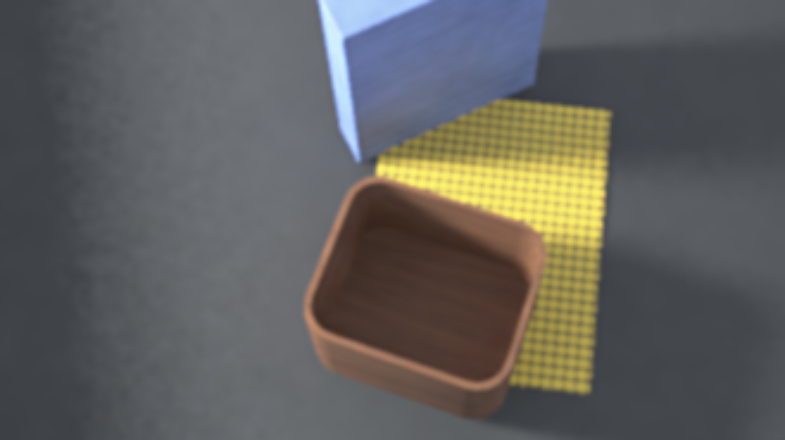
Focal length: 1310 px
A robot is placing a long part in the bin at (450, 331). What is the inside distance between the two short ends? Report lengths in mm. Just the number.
165
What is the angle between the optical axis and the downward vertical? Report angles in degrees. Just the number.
20
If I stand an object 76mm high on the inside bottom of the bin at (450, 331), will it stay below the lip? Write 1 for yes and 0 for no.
1
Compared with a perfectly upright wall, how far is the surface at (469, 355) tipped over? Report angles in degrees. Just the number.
90
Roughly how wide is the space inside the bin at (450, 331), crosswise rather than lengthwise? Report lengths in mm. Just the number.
136
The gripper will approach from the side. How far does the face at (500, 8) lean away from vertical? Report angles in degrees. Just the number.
0
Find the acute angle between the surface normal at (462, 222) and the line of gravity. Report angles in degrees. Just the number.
90
